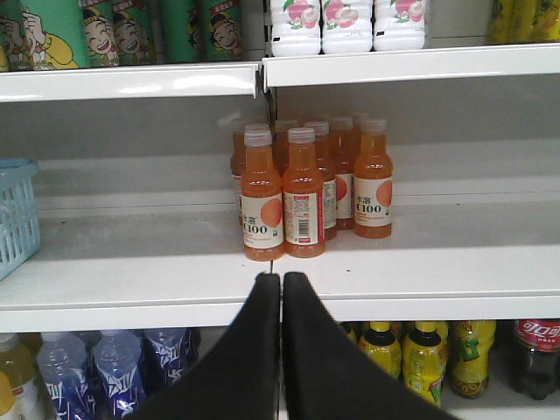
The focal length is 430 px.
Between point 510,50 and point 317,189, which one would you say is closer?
point 510,50

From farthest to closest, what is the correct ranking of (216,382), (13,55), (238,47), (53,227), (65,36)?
(53,227) → (238,47) → (13,55) → (65,36) → (216,382)

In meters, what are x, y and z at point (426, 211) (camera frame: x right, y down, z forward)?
(0.285, 0.028, 0.832)

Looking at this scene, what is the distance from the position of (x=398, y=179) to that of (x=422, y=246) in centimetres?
20.8

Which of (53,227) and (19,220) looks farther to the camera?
(53,227)

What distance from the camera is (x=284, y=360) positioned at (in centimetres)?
10.1

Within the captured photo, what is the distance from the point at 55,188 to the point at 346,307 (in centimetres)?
65.1

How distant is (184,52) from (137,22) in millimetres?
93

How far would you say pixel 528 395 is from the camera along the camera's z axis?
0.762m

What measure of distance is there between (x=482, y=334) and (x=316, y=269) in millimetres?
325

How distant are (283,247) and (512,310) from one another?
32.1 cm

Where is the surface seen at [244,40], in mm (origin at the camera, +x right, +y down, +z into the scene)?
(-58, -275, 762)

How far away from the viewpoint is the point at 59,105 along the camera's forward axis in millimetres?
833

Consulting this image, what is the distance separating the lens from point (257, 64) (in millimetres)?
465

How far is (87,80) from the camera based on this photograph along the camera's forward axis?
18.31 inches

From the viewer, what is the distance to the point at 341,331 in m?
0.087

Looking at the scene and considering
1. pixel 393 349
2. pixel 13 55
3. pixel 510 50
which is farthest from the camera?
pixel 393 349

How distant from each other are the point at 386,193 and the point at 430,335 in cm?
22.6

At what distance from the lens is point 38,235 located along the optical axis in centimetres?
73.0

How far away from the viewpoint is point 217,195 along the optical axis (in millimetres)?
881

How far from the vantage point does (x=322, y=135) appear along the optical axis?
67.7 cm

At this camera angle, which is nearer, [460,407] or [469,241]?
[469,241]

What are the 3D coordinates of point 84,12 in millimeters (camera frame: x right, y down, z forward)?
(-243, -232, 548)
